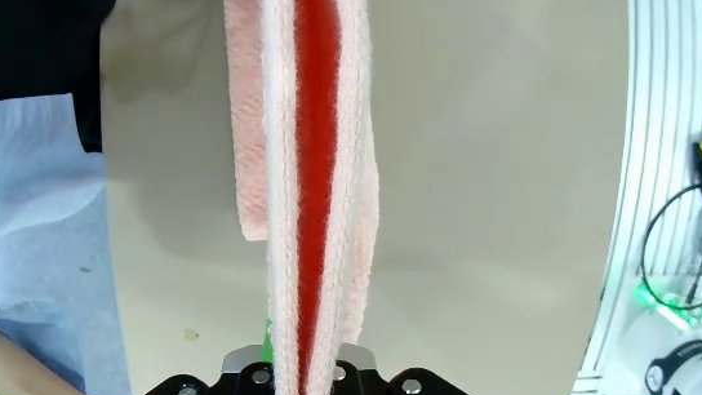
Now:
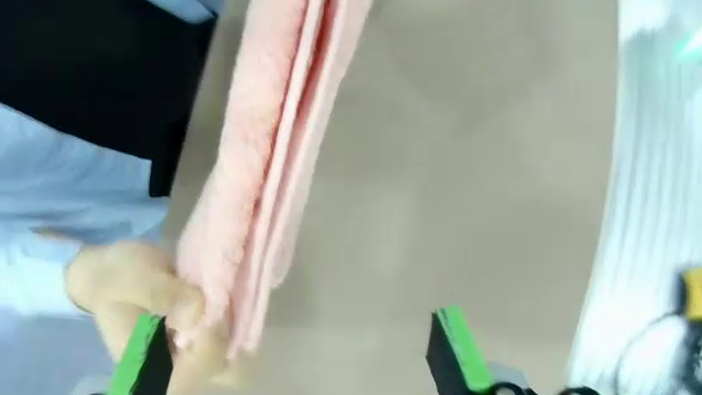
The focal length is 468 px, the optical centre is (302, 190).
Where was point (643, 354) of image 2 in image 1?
[665, 233]
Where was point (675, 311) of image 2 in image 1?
[694, 185]
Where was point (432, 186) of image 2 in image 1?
[425, 105]
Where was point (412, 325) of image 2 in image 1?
[429, 271]
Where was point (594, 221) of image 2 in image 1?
[617, 116]
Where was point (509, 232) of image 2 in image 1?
[524, 146]
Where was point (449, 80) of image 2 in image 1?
out of view
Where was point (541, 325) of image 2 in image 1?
[571, 243]
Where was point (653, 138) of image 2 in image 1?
out of view
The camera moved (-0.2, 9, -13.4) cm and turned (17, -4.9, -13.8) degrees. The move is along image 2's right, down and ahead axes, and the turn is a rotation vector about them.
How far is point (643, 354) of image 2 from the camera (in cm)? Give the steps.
Same point in image 1: (665, 233)
Lens distortion: too large to triangulate
Depth ≈ 59.8 cm
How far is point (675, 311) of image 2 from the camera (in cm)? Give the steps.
Same point in image 1: (694, 185)
Lens distortion: too large to triangulate
Depth ≈ 59.2 cm
